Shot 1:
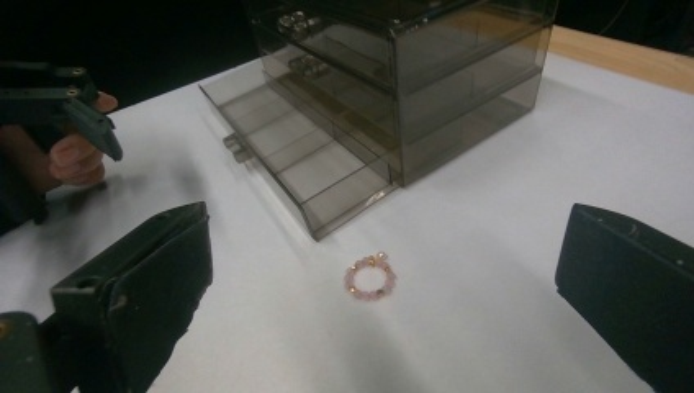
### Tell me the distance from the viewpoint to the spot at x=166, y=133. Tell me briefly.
The spot at x=166, y=133 is at a depth of 354 mm.

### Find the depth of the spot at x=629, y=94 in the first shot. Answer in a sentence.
The z-distance from the camera to the spot at x=629, y=94 in the first shot is 274 mm.

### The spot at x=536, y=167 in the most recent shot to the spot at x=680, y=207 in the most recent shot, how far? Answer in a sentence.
Measured in 3D, the distance from the spot at x=536, y=167 in the most recent shot to the spot at x=680, y=207 in the most recent shot is 76 mm.

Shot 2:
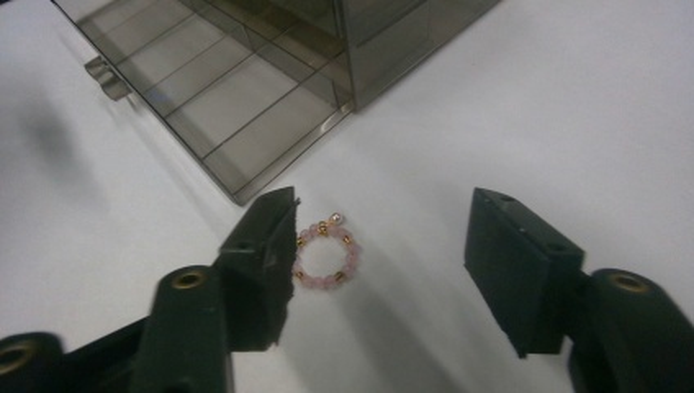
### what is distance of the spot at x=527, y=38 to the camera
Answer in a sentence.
From the viewpoint of this photo, the spot at x=527, y=38 is 185 mm away.

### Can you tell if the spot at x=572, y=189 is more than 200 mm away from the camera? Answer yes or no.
no

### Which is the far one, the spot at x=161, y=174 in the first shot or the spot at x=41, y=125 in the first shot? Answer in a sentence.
Of the spot at x=161, y=174 in the first shot and the spot at x=41, y=125 in the first shot, the one sitting further away is the spot at x=161, y=174 in the first shot.

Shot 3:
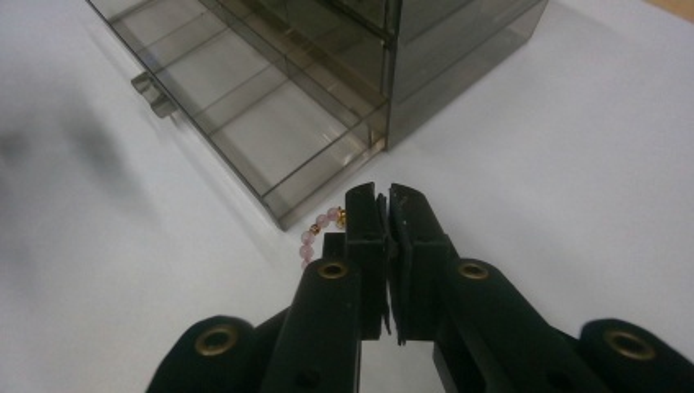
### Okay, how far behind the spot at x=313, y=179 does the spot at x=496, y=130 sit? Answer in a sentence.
Taking the spot at x=313, y=179 as the reference, the spot at x=496, y=130 is farther away by 28 mm.

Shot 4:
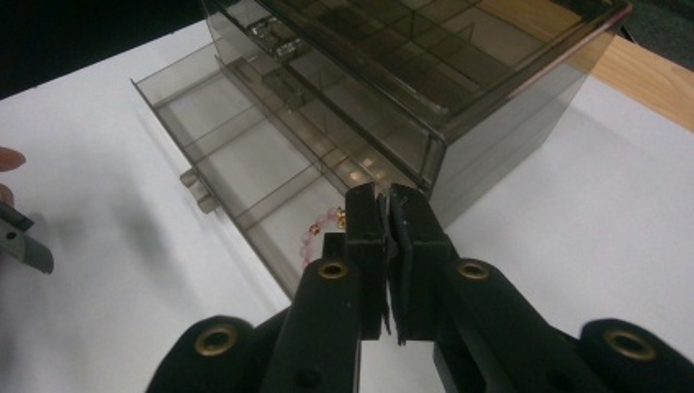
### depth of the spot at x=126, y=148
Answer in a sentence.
The spot at x=126, y=148 lies at roughly 268 mm from the camera.

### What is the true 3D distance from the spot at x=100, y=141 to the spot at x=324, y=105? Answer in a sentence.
The actual distance between the spot at x=100, y=141 and the spot at x=324, y=105 is close to 197 mm.

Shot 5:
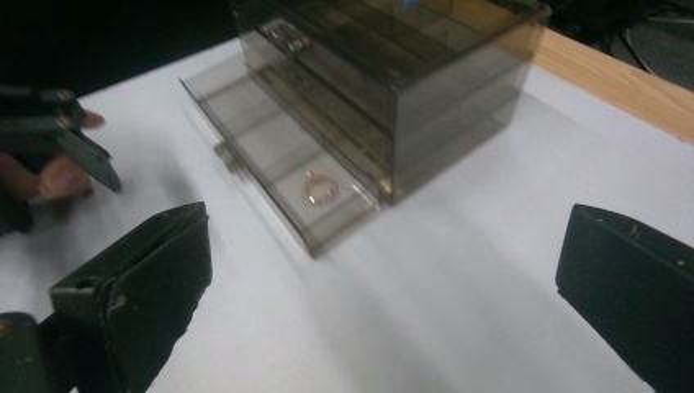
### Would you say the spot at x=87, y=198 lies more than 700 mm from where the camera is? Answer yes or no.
no

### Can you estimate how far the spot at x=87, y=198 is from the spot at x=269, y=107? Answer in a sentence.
A straight line from the spot at x=269, y=107 to the spot at x=87, y=198 would be 175 mm long.

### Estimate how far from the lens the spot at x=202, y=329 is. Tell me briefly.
The depth of the spot at x=202, y=329 is 223 mm.

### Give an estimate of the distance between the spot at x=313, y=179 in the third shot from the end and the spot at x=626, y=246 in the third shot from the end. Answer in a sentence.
Taking depth into account, the spot at x=313, y=179 in the third shot from the end and the spot at x=626, y=246 in the third shot from the end are 151 mm apart.

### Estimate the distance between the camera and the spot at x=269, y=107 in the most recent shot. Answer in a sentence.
The z-distance from the camera to the spot at x=269, y=107 in the most recent shot is 345 mm.

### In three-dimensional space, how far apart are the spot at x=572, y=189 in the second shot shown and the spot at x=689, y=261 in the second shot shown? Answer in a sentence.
A string stretched from the spot at x=572, y=189 in the second shot shown to the spot at x=689, y=261 in the second shot shown would measure 41 mm.

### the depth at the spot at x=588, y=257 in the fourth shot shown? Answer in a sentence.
Measured from the camera, the spot at x=588, y=257 in the fourth shot shown is 209 mm away.

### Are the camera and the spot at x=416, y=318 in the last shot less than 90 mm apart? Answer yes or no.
no

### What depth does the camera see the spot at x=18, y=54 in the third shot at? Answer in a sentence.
Looking through the camera, the spot at x=18, y=54 in the third shot is about 252 mm away.

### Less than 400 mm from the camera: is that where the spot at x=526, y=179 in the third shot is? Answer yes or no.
yes

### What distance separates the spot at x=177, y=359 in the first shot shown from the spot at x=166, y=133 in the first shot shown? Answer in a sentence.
The vector from the spot at x=177, y=359 in the first shot shown to the spot at x=166, y=133 in the first shot shown has a length of 244 mm.

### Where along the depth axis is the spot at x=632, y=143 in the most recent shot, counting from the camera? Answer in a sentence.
The depth at the spot at x=632, y=143 in the most recent shot is 282 mm.

